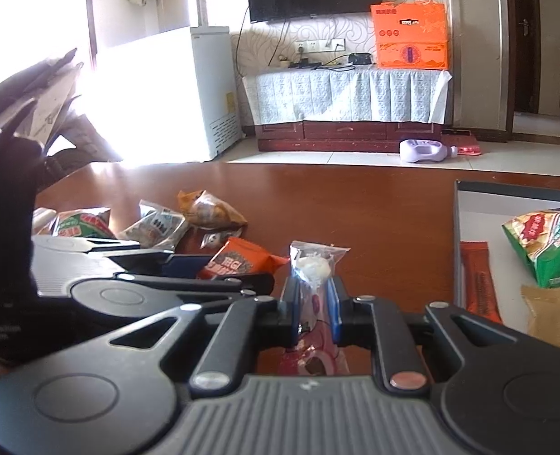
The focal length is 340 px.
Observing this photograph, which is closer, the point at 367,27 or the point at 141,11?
the point at 367,27

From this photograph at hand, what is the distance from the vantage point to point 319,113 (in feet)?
6.456

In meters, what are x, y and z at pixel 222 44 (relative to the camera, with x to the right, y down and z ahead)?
(-0.429, -1.265, 2.078)

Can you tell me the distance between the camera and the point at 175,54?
1807 millimetres

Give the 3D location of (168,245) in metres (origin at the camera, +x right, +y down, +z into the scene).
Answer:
(-0.134, 0.023, 0.386)

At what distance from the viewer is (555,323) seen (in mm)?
168

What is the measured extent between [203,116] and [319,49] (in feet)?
3.104

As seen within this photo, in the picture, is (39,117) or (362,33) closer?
(39,117)

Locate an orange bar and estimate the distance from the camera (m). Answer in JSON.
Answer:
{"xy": [480, 286], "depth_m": 0.259}

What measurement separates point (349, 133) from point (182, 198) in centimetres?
173.0

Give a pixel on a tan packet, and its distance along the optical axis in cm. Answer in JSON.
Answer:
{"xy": [554, 315], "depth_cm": 16.9}

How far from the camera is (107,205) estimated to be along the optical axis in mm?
569

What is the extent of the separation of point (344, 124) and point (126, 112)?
1.553m

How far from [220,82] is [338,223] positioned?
204.5 cm

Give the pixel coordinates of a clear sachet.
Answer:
[313,270]

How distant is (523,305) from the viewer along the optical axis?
0.233 meters

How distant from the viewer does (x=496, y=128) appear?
6.334ft

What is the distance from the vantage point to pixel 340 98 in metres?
1.862

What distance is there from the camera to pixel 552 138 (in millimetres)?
1912
